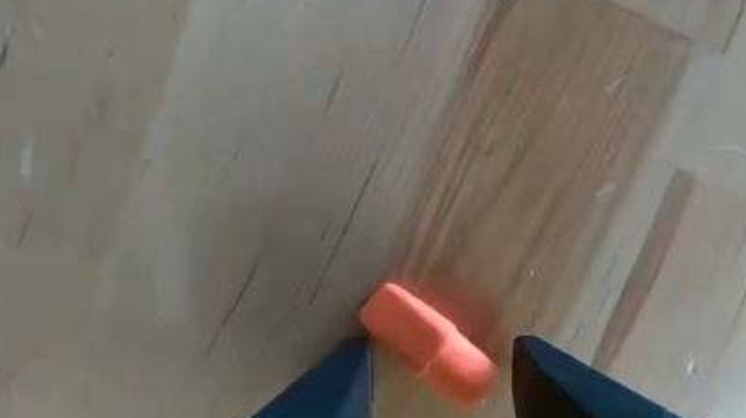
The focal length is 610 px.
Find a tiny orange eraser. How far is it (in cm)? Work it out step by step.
Pixel: (405, 323)
Edges: (374, 295), (484, 394)
Size in the image = √((484 - 374)² + (394 - 295)²) = 148 px
Physical size ≈ 2.5 cm
Distance = focal length × physical size / size in the image = 610 × 2.5 / 148 = 10.3 cm
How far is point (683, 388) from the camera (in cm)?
11.6
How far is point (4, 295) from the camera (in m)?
0.095
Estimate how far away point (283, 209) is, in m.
0.099
